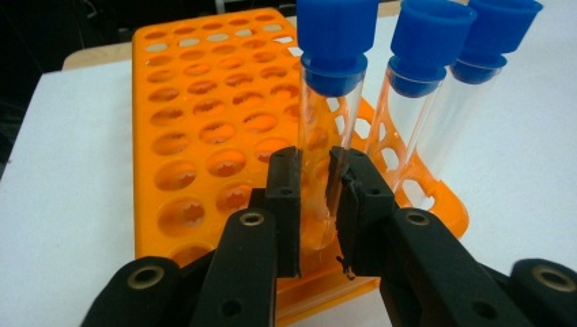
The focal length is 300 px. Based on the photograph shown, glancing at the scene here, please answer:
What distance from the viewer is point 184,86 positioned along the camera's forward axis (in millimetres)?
181

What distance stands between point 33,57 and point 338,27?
4.539 ft

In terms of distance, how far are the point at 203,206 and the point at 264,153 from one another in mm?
39

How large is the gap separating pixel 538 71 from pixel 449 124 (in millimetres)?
273

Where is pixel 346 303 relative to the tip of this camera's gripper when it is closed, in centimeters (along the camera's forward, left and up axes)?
(2.4, -1.7, -5.7)

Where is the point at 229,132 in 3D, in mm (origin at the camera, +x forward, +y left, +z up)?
(152, 30, 16)

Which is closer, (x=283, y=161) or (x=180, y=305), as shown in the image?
(x=180, y=305)

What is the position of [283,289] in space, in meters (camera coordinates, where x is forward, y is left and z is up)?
(0.089, 0.001, -0.038)

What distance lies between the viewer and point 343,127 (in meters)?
0.065

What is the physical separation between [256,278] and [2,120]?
4.885 feet

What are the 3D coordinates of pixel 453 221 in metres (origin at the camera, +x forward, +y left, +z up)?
(0.110, -0.062, -0.021)

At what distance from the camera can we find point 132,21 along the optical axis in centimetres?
162.0

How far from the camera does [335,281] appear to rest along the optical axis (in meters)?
0.092

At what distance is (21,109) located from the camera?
3.534 feet

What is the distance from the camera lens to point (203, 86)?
18.3cm

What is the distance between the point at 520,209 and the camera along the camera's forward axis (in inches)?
6.82

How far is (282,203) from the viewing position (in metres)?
0.074

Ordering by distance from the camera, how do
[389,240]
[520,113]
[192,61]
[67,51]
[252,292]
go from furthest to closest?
1. [67,51]
2. [520,113]
3. [192,61]
4. [389,240]
5. [252,292]

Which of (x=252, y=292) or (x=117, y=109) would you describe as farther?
(x=117, y=109)

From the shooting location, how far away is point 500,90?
0.851ft

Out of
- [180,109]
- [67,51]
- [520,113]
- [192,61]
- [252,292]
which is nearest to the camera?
[252,292]

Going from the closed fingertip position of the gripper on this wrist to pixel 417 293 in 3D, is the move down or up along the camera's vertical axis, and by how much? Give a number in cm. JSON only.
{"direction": "down", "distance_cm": 1.8}

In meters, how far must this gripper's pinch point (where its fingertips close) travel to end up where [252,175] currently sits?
0.031

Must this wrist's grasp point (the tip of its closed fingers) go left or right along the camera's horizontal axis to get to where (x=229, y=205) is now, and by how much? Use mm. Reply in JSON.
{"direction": "left", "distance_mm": 34}

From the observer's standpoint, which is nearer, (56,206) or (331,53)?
(331,53)

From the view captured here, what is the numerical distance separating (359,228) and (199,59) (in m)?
0.177

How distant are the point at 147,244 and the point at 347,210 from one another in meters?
0.075
